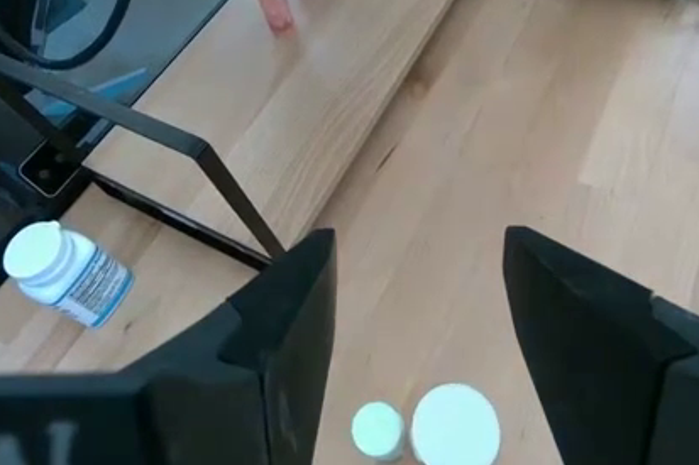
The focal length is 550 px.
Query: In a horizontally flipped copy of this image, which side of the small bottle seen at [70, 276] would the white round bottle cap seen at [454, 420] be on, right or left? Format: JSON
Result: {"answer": "left"}
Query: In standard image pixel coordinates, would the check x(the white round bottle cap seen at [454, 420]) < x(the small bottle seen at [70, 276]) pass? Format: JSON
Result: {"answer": "no"}
